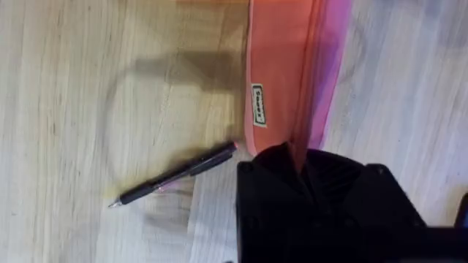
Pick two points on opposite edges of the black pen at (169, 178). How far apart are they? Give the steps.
Real size ≈ 14.5 cm
Edges: (111, 207), (236, 146)
Apparent size = √((236 - 111)² + (207 - 146)²) = 139 px
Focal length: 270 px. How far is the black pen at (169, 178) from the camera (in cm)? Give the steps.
Depth = focal length · real size / apparent size = 270 · 14.5 / 139 = 28.2 cm
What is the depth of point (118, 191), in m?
0.276
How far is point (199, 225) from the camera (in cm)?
28.3
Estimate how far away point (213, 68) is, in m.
0.263
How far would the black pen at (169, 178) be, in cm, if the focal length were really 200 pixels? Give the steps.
Depth = focal length · real size / apparent size = 200 · 14.5 / 139 = 20.9 cm
